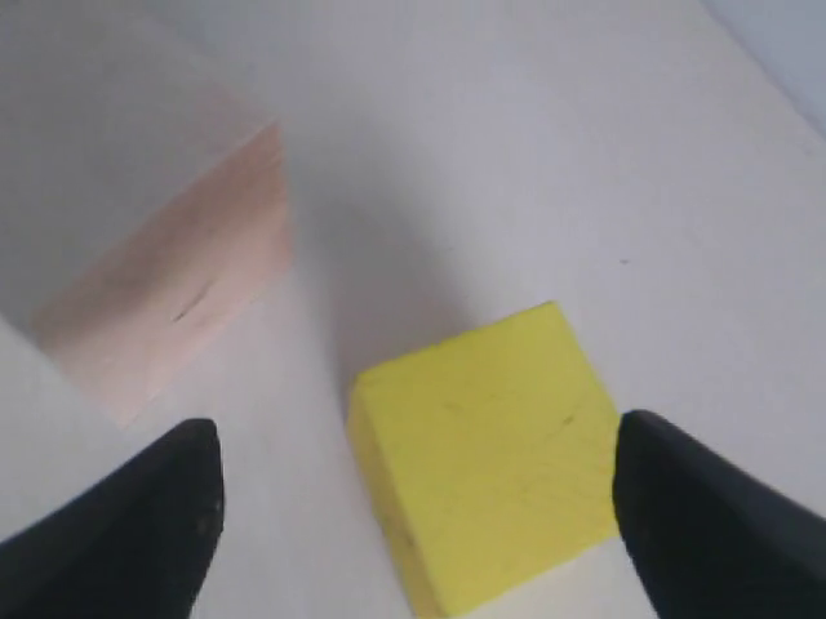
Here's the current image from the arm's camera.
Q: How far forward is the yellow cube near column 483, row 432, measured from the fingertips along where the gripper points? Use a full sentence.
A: Along the gripper's pointing direction, the yellow cube near column 483, row 432 lies ahead of the fingertips by 2.9 centimetres.
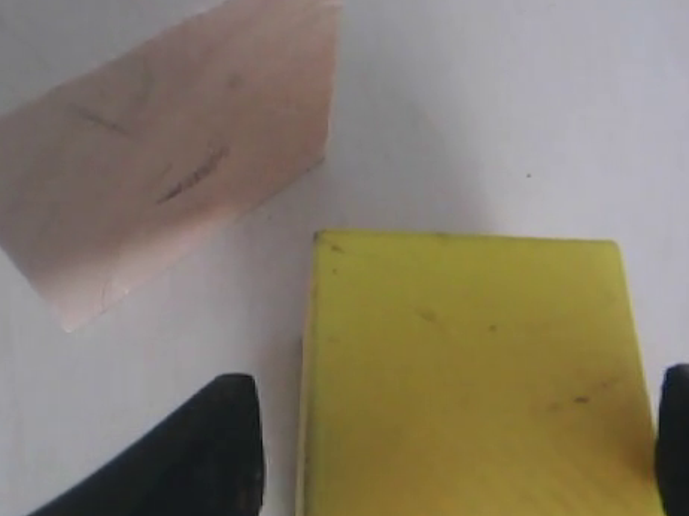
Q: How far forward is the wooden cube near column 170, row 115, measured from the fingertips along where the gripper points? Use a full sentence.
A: Along the gripper's pointing direction, the wooden cube near column 170, row 115 lies ahead of the fingertips by 3.8 centimetres.
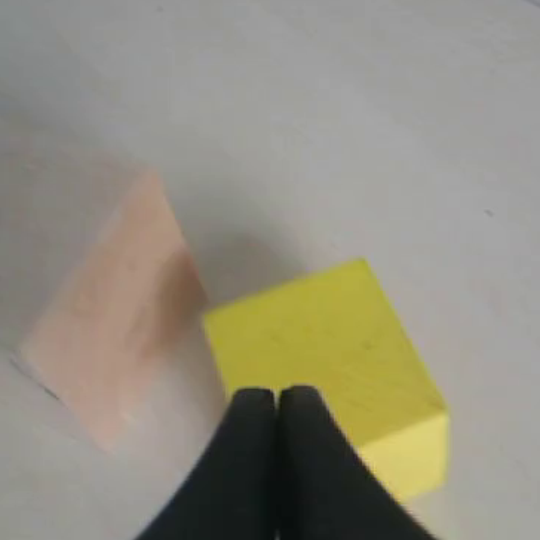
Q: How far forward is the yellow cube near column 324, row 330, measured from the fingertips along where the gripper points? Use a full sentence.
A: Along the gripper's pointing direction, the yellow cube near column 324, row 330 lies ahead of the fingertips by 10.8 centimetres.
